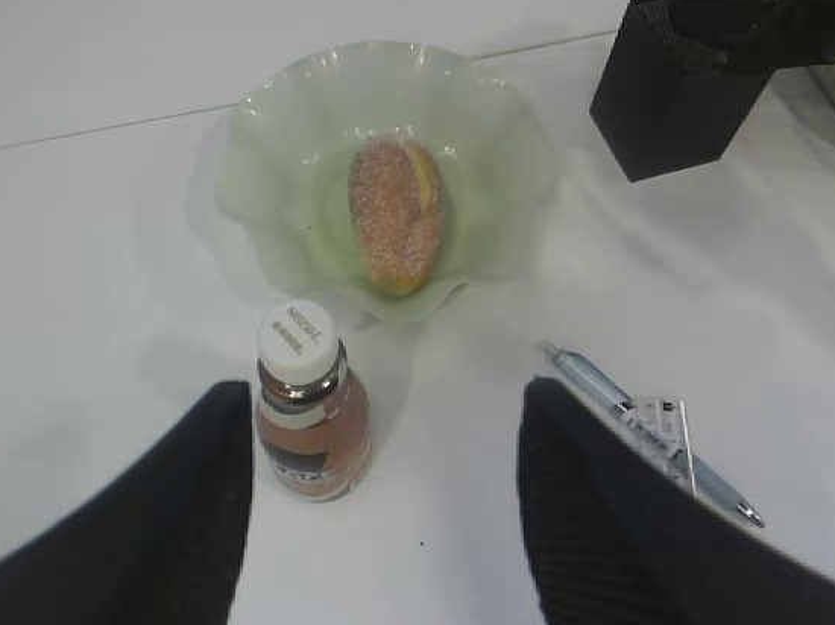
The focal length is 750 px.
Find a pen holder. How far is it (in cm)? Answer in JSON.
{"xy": [667, 108], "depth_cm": 47.3}
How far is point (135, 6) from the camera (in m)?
0.640
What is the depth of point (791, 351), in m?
0.465
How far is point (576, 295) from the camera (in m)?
0.487
